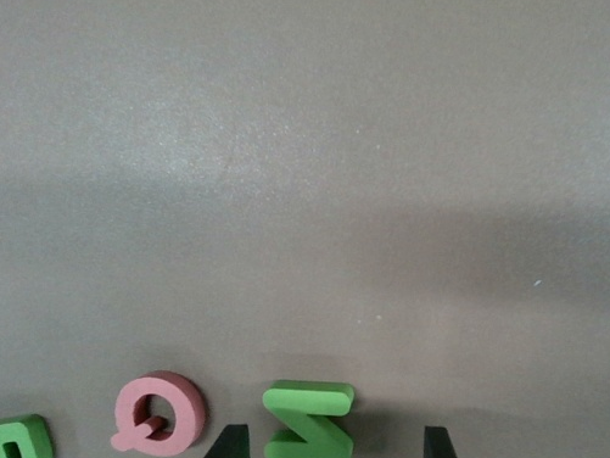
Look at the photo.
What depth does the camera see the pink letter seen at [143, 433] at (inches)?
That's 7.0 inches.
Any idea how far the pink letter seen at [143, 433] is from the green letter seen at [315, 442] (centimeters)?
About 6.7 centimeters apart.
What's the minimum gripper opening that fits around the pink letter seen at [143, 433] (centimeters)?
Roughly 3.4 centimeters.
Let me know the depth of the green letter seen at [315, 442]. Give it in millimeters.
I'd estimate 169 millimeters.
